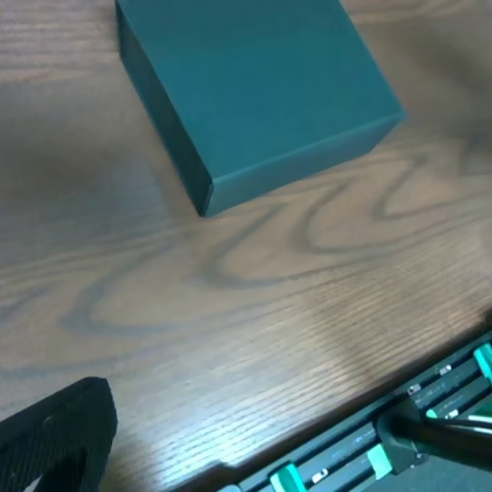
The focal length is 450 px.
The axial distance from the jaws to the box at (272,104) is 31.9 centimeters.
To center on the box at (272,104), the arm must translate left.
